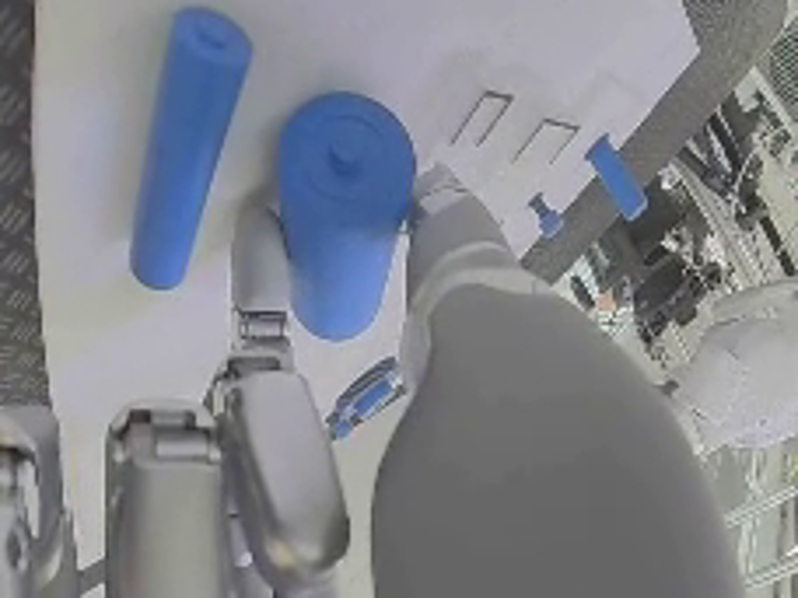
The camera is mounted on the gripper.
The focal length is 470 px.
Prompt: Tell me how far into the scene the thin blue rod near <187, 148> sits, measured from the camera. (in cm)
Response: The camera is 8 cm from the thin blue rod near <187, 148>.

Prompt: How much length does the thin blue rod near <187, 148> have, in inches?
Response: It's 2 in long.

